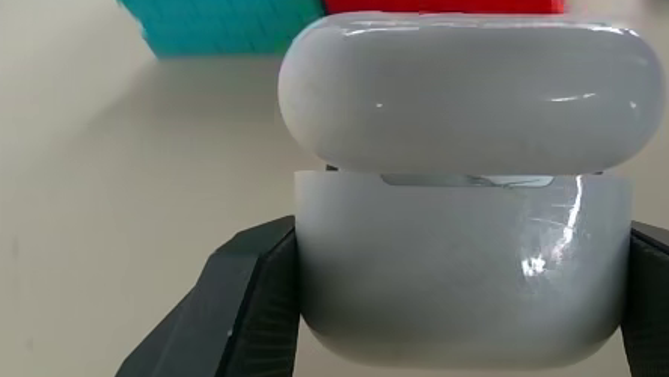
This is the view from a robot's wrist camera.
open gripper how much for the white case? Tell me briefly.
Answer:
The width of the white case is 5.0 cm.
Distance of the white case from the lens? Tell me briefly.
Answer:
The estimated depth of the white case from the camera is 8.3 cm.
